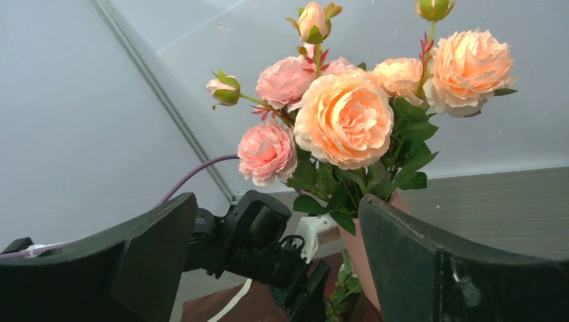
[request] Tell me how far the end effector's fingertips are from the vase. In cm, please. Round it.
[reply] 26 centimeters
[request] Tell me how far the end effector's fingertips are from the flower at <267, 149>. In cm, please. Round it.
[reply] 14 centimeters
